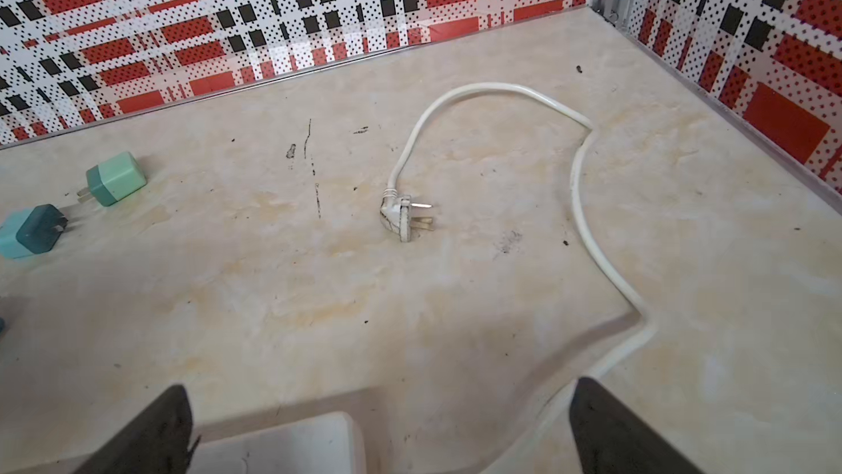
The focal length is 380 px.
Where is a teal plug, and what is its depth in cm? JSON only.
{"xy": [115, 178], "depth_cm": 38.7}
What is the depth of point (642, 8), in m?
0.481
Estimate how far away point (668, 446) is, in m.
0.072
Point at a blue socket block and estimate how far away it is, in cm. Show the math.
Position in the image: (28, 233)
Opposite edges: (22, 210), (34, 254)
Span in the image = sqrt((34 - 22)**2 + (254 - 210)**2) = 46 px
Actual span ~ 4.3 cm
Depth = focal length * actual span / span in the image = 380 * 4.3 / 46 = 35.5 cm
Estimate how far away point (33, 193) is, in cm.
44.4
